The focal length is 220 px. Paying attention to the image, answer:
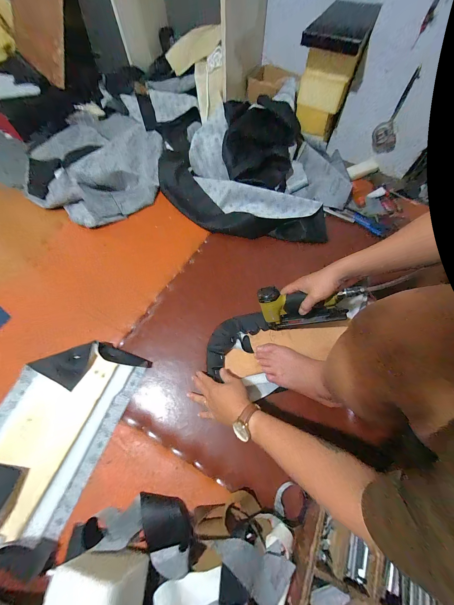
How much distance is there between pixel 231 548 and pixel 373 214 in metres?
1.02

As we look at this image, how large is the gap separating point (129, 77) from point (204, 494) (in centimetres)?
170.7

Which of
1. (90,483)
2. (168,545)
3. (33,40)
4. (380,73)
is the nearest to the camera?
(168,545)

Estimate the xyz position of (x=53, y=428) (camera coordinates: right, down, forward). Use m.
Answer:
(-0.409, 0.297, 0.525)

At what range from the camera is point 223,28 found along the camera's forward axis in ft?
2.93

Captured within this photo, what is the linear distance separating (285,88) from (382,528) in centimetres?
133.7

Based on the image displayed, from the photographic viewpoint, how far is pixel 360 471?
0.29 meters

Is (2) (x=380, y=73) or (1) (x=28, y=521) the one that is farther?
(2) (x=380, y=73)

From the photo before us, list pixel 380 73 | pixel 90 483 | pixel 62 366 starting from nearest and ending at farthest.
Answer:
pixel 90 483, pixel 62 366, pixel 380 73

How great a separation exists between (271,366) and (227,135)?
836 millimetres

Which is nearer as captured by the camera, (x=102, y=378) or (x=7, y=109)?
(x=102, y=378)

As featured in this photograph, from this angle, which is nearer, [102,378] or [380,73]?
[102,378]

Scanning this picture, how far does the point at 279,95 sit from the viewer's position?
3.021 ft

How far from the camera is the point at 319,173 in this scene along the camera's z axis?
2.779ft

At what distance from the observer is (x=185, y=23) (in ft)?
4.00

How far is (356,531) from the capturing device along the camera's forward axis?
0.27 meters

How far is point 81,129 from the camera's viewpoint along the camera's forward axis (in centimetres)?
93.3

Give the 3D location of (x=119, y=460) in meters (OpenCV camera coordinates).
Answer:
(-0.245, 0.361, 0.509)

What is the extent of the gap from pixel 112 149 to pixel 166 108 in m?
0.33

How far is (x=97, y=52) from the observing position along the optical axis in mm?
1067

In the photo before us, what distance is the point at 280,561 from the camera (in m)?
0.42

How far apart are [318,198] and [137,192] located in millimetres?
661

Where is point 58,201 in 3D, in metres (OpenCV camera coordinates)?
(-0.608, -0.366, 0.804)
